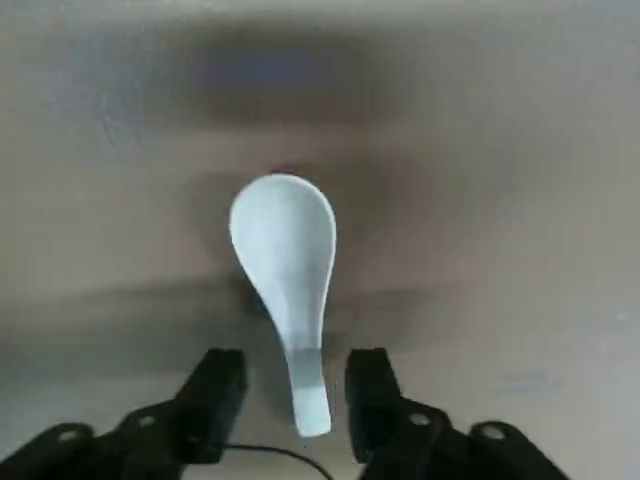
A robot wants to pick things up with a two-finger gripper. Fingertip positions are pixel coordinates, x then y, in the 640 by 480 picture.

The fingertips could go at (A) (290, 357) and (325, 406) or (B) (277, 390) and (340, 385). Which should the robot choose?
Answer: B

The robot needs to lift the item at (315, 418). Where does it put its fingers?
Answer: [[269, 386], [348, 379]]

